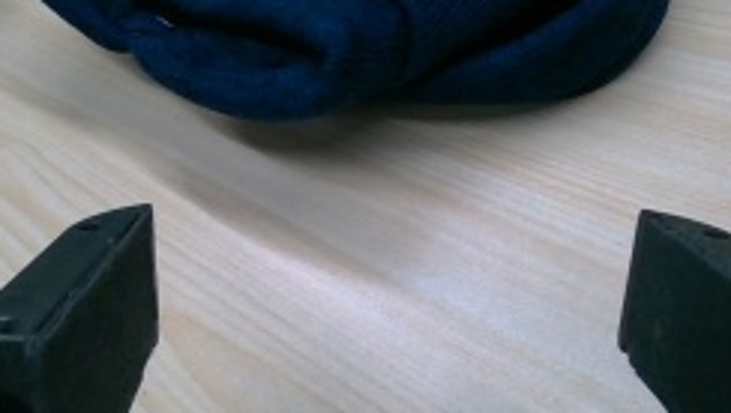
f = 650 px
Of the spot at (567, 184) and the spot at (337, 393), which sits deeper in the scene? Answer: spot at (567, 184)
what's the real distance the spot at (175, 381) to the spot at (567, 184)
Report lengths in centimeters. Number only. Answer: 10.4
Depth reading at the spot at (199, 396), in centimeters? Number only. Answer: 14.3
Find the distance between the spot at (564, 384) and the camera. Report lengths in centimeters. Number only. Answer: 13.1
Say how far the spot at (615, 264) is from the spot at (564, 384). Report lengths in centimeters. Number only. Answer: 3.1
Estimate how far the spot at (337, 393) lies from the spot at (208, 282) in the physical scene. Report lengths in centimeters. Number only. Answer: 4.7
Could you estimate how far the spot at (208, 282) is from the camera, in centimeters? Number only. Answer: 16.3
